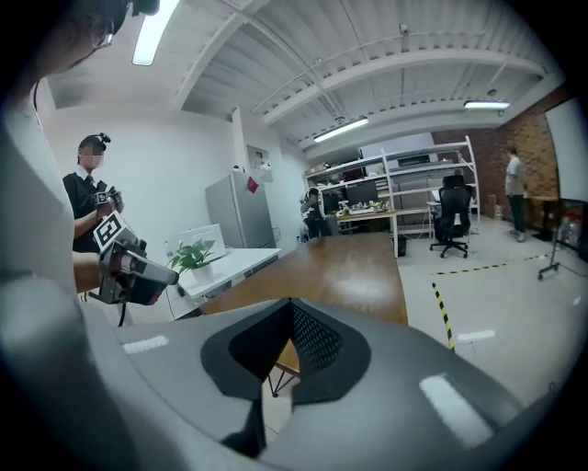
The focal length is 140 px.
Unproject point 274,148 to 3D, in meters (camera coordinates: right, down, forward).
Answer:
(-0.345, -1.632, 2.380)

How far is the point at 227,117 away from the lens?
1831 mm

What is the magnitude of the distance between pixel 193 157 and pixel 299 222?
2.29 metres

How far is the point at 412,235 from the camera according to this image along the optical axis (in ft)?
9.37

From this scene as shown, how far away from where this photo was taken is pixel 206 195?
4.933 ft

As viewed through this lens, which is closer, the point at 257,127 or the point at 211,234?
the point at 211,234

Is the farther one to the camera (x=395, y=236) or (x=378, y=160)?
(x=378, y=160)

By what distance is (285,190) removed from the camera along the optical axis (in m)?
2.70

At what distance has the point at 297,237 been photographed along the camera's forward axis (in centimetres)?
291.0

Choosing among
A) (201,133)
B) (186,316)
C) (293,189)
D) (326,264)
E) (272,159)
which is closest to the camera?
(326,264)

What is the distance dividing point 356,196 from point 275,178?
1610 mm

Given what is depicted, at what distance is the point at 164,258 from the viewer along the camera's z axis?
1.14 metres

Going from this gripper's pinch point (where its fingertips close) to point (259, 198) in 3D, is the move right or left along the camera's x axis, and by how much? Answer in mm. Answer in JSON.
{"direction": "left", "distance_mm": 380}

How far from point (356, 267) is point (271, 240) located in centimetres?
131.0

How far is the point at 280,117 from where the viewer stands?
6.731ft

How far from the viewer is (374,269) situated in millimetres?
452

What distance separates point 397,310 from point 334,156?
14.597 ft

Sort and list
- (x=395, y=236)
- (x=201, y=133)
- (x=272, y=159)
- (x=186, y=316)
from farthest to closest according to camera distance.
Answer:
1. (x=272, y=159)
2. (x=395, y=236)
3. (x=201, y=133)
4. (x=186, y=316)

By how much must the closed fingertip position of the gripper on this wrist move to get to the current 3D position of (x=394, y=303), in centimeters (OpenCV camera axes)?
(25.1, 11.0, 16.3)

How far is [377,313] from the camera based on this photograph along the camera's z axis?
25.9 centimetres

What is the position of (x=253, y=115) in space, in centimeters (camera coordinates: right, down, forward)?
(-69.8, -211.7, 197.7)

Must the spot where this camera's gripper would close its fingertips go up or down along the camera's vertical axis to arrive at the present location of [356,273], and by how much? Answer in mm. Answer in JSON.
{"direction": "down", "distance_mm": 85}

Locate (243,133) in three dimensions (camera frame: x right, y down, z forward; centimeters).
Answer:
(-76.2, -155.6, 180.6)

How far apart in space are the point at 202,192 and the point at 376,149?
4.52 m

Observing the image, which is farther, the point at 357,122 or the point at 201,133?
the point at 357,122

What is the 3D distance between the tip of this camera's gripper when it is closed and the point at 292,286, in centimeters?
37.9

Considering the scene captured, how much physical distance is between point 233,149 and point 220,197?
1105mm
